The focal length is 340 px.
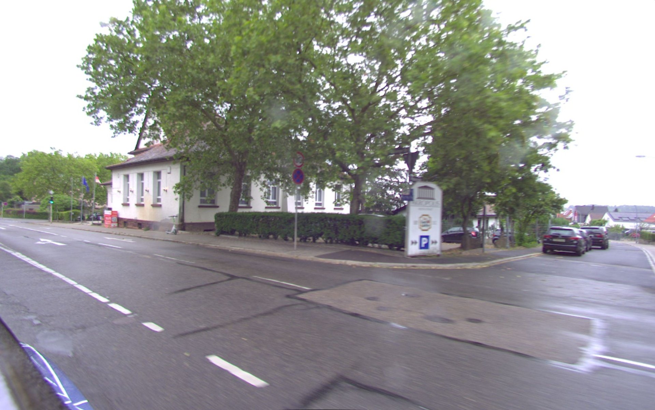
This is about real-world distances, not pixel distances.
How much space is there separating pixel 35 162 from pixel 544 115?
210 feet

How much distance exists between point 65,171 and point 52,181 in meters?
2.34

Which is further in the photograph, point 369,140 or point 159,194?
point 159,194

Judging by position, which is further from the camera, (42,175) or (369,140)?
(42,175)

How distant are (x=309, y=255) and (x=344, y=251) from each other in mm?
1674

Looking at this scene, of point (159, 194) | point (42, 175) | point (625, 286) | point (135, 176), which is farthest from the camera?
point (42, 175)

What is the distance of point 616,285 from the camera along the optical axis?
8286 millimetres

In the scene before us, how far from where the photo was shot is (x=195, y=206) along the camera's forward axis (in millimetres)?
23748

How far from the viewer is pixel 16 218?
6896 centimetres

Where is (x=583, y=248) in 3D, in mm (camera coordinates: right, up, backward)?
(13229, -2220, -17259)

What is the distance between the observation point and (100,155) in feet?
201

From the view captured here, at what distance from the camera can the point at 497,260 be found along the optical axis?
13.2m

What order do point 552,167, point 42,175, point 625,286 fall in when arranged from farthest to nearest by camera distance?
point 42,175 > point 552,167 > point 625,286

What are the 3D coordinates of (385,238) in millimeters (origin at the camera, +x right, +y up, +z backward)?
(2205, -1175, -11851)

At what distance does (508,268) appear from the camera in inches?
433

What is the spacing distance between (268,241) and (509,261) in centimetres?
1046

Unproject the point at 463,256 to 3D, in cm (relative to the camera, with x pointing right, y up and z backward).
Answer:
(548, -200, -1327)

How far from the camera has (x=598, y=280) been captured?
29.8 feet

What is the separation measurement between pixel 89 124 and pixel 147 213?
1164 cm

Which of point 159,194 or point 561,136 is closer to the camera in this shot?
point 561,136

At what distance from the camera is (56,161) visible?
165 feet

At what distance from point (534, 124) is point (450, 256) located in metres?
5.37

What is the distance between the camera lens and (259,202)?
91.4ft
